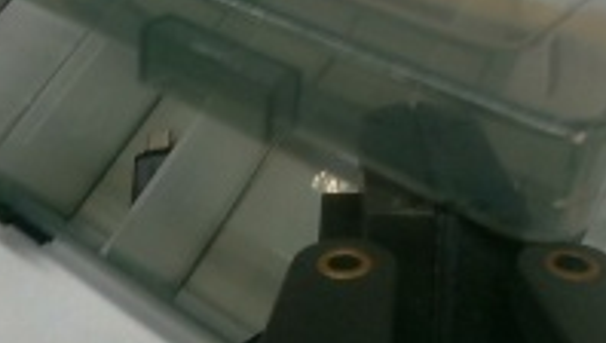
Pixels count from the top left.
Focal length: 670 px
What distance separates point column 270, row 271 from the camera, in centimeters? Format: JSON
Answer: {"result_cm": 20.0}
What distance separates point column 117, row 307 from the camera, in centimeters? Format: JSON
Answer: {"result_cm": 21.0}
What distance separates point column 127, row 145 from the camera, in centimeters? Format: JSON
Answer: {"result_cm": 23.1}
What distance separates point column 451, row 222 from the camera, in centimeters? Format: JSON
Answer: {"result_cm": 7.9}
